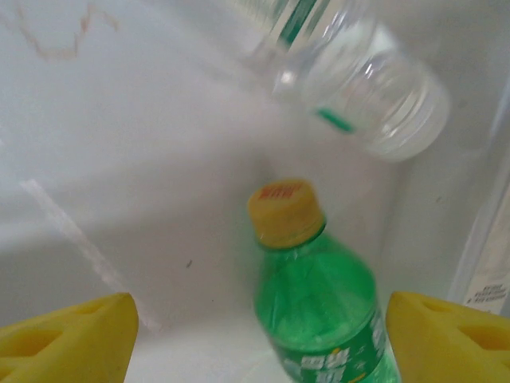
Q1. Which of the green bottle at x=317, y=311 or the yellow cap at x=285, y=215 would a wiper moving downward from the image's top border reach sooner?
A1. The yellow cap.

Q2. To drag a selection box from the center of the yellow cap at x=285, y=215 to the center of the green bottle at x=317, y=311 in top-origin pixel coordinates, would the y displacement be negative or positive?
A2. Positive.

